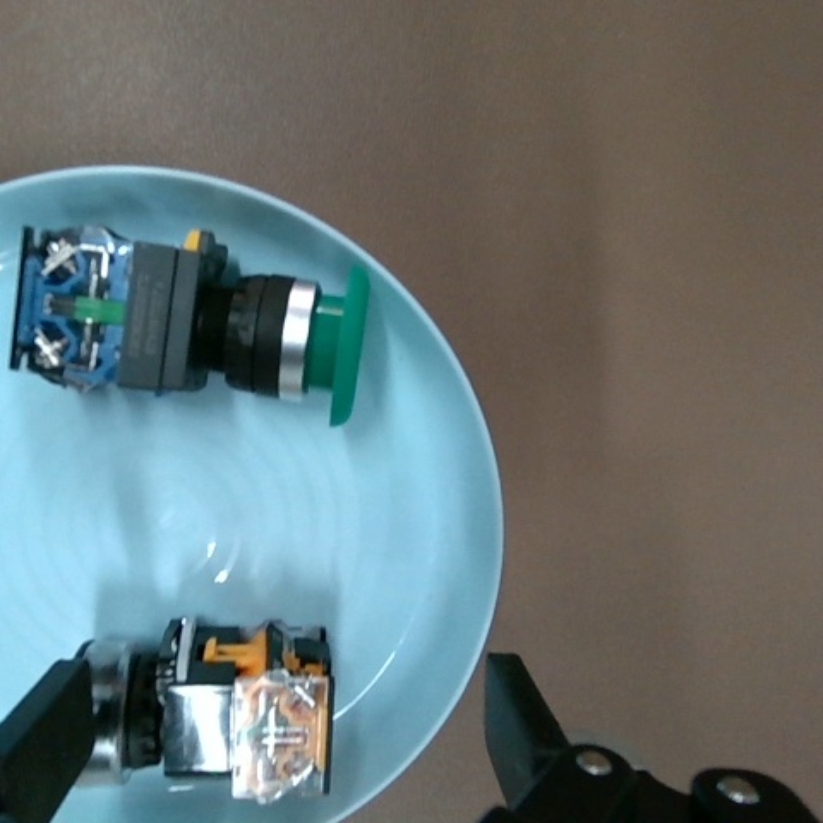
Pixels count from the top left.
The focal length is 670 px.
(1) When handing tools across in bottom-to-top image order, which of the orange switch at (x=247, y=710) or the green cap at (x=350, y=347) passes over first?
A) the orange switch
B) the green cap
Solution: A
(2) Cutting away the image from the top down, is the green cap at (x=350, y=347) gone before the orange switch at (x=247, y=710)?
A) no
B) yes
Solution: B
